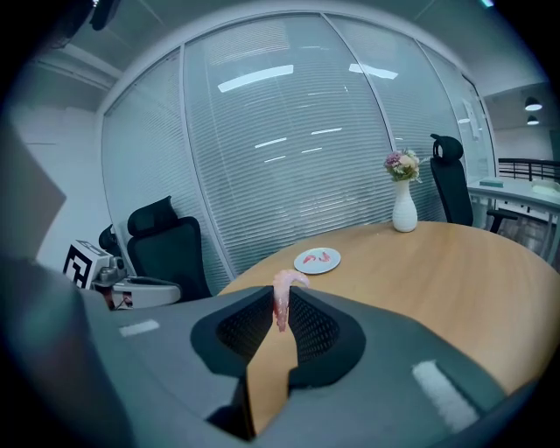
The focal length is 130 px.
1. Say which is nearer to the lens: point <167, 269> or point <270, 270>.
point <270, 270>
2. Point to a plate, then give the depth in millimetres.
<318, 259>, 416 mm
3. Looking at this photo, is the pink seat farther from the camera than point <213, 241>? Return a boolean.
no pink seat in this image
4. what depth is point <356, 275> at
about 316 mm
